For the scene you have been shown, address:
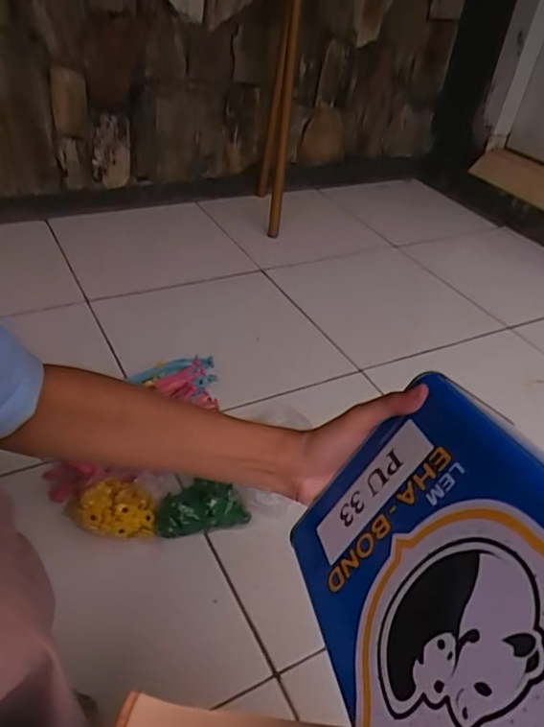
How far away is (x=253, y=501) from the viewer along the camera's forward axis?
732 millimetres

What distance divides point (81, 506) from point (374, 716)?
0.487 meters

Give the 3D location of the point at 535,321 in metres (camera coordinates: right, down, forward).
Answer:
(0.573, -0.091, 1.218)

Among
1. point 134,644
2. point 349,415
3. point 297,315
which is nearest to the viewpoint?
point 349,415

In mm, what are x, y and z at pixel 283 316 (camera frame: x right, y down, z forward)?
(23, -95, 1149)

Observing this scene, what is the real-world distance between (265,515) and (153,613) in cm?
18.2

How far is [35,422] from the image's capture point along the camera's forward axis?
36.9 cm

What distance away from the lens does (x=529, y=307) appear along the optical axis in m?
1.220

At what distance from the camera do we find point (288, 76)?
125.8 cm

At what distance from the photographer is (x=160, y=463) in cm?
39.5

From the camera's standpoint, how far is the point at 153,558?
2.279 feet

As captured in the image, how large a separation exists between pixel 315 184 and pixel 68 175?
63.2 cm

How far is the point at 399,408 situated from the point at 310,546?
0.370 ft

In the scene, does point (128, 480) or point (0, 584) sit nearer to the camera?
point (0, 584)

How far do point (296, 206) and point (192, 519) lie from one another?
103.4 centimetres

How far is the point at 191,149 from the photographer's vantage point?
4.420 feet

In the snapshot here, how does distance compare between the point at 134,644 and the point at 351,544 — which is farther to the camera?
the point at 134,644

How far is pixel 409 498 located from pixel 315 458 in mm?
82

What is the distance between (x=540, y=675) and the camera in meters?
0.220

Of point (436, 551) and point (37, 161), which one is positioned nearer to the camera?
point (436, 551)

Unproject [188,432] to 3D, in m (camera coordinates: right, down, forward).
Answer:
(-0.059, 0.049, 0.398)

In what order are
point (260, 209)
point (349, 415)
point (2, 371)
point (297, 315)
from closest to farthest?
point (2, 371) → point (349, 415) → point (297, 315) → point (260, 209)

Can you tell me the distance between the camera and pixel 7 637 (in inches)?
10.44
